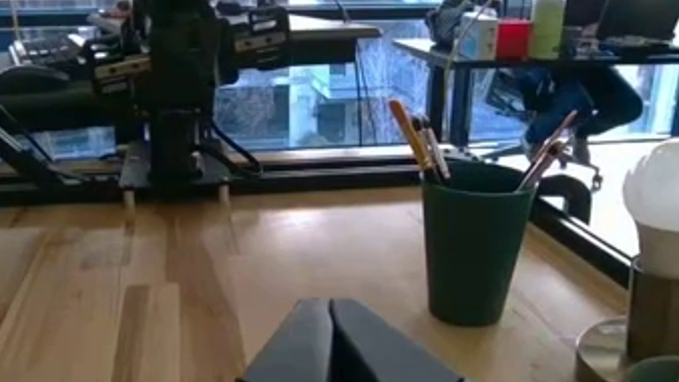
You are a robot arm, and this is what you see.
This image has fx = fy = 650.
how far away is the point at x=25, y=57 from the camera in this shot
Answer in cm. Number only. 117.4
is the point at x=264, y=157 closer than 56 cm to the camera No.
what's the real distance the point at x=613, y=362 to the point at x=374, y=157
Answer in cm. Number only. 48.8
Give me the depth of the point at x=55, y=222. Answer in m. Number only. 0.661
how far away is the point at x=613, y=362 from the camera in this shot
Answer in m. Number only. 0.416
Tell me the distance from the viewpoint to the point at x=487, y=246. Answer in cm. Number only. 45.9
